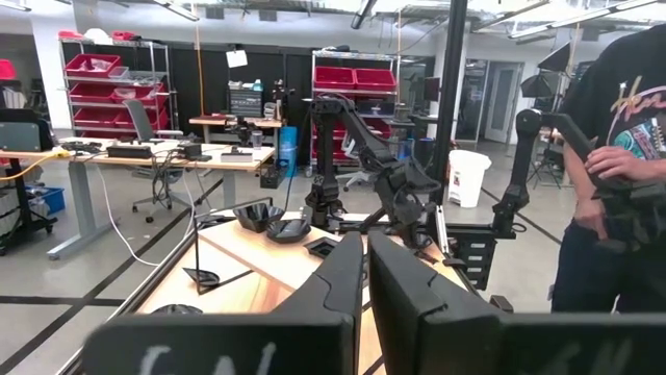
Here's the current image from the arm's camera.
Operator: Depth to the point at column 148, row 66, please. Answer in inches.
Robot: 180.5 in
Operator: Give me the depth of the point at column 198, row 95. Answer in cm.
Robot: 472.5 cm
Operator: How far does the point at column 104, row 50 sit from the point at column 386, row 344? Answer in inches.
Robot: 227.5 in
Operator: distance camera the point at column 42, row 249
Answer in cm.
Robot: 255.4 cm
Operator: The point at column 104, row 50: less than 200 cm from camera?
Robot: No
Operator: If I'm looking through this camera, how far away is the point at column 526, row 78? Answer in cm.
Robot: 513.7 cm
